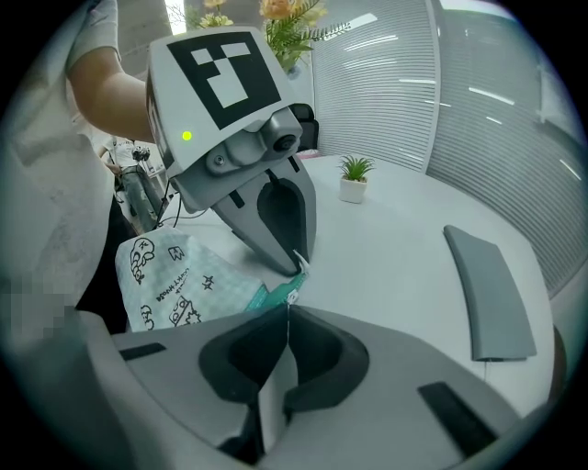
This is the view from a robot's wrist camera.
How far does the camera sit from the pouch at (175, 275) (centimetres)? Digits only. 10.3
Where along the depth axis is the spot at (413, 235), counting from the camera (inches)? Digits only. 7.1
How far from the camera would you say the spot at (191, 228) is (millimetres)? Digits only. 230
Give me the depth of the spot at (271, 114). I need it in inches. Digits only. 3.5
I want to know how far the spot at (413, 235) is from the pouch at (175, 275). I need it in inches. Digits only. 12.3
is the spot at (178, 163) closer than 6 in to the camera yes
